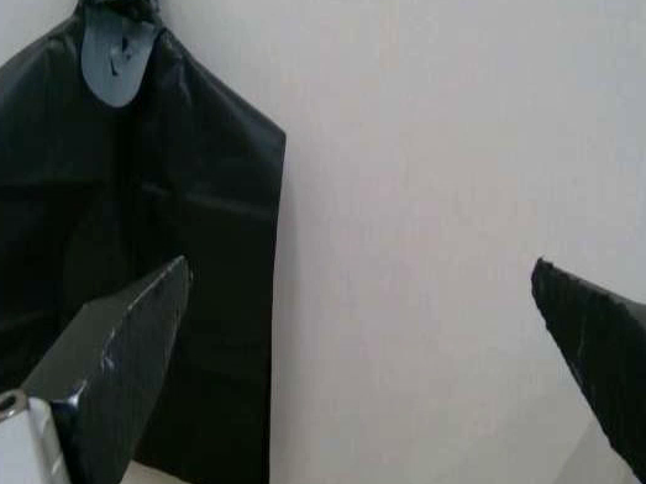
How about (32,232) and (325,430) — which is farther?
(325,430)

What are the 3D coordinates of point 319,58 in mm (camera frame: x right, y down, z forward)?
(-4, -132, 391)

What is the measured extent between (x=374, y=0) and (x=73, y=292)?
35.6 centimetres

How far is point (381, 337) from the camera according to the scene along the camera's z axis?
1.431 ft

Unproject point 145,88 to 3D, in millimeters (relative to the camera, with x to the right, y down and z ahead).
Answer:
(-160, -103, 360)

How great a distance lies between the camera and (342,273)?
0.425m

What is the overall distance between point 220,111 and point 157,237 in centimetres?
11.0

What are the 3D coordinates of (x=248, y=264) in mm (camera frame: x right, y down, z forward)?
(-70, 16, 375)

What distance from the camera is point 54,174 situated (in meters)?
0.357

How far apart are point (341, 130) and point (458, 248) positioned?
0.152 metres

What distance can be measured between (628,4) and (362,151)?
0.855 ft

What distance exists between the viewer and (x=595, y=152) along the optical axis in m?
0.400

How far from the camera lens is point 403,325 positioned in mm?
433

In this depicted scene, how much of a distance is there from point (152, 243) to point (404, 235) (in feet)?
0.822

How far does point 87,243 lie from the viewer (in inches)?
14.91

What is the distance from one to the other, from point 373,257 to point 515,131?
0.545 feet

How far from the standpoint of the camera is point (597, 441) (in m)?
0.450

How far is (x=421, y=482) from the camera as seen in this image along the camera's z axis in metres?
0.465

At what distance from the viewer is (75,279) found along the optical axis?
382mm
